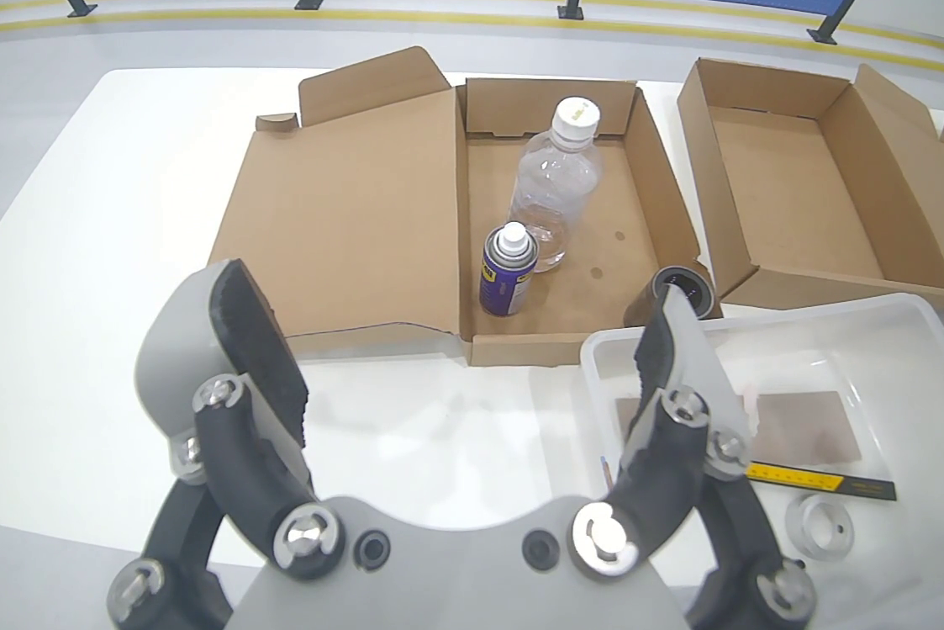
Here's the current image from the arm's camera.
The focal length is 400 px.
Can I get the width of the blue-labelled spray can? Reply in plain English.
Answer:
Side to side, the width of the blue-labelled spray can is about 40 millimetres.
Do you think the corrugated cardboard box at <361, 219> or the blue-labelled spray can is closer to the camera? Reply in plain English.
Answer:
Of the corrugated cardboard box at <361, 219> and the blue-labelled spray can, the camera is closer to the blue-labelled spray can.
